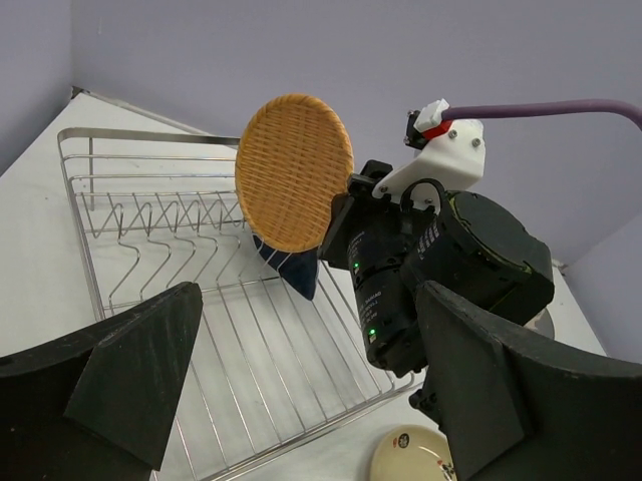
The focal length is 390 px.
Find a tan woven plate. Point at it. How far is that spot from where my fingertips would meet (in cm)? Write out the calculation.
Where the fingertips would meet: pixel (308, 288), depth ≈ 14.9 cm
Tan woven plate: pixel (295, 149), depth ≈ 44.1 cm
Forward = object depth - fingertip depth = 44.1 - 14.9 = 29.2 cm
Right of the fingertips ≈ -2.6 cm
Down from the fingertips ≈ -12.4 cm
Straight-line distance = √(forward² + right² + down²) = √(29.2² + (-2.6)² + (-12.4)²) = 31.8 cm
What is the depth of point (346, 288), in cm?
60.7
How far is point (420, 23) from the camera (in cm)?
60.8
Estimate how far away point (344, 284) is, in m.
0.61
